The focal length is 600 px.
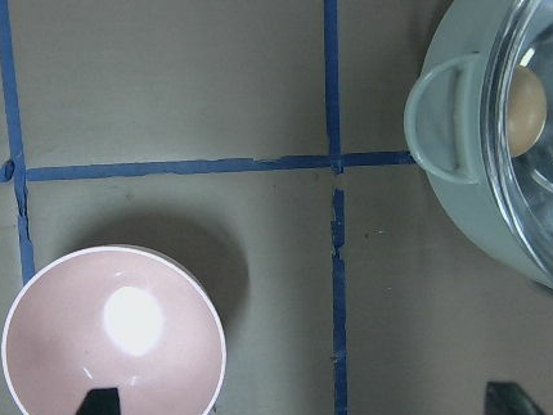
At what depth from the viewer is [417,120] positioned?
14.14 inches

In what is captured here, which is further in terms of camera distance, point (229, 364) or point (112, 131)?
point (229, 364)

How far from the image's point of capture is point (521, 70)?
38.4 cm

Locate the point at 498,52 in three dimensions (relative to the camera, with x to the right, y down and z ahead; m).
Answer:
(0.117, -0.082, 0.317)

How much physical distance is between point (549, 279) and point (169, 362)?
10.75 inches

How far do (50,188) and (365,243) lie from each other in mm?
245

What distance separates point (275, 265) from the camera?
46.6 centimetres

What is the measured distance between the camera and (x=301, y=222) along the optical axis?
0.461 m

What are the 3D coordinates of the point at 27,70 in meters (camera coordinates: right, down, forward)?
(-0.183, -0.101, 0.428)

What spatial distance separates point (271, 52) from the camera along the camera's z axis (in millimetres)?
437

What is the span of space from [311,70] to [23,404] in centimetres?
31.2

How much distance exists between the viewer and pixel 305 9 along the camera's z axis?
433 mm

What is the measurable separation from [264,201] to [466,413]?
241mm

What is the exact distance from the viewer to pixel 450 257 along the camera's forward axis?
1.552 feet

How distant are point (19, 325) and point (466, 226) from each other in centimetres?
31.3

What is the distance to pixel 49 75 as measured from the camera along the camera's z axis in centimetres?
43.0

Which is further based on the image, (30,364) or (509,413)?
(30,364)

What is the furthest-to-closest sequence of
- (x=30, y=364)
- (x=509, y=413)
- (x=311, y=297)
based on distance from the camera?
1. (x=311, y=297)
2. (x=30, y=364)
3. (x=509, y=413)

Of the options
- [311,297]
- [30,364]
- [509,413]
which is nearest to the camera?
[509,413]

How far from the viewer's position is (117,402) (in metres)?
0.145

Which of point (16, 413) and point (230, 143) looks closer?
point (230, 143)

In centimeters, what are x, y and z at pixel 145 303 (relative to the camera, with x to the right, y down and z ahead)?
(-10.1, 7.4, 45.8)

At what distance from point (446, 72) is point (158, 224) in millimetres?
236
